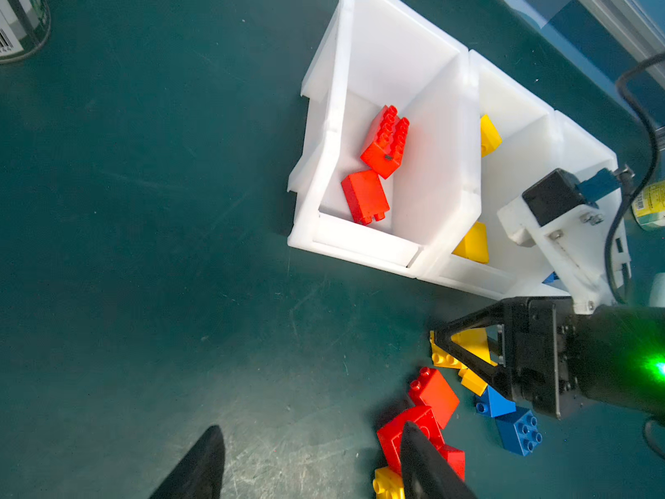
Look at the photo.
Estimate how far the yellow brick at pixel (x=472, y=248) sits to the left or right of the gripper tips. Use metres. Right: 0.155 m
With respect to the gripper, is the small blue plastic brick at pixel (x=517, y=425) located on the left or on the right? Right
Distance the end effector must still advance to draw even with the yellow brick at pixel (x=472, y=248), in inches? 7.1 in
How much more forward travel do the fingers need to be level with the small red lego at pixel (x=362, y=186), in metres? 0.190 m
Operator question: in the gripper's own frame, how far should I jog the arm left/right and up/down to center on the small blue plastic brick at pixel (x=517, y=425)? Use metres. Right: 0.207 m and down: 0.166 m
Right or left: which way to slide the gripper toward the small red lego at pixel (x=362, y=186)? Right
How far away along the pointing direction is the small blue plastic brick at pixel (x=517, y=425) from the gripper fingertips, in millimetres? 119 mm
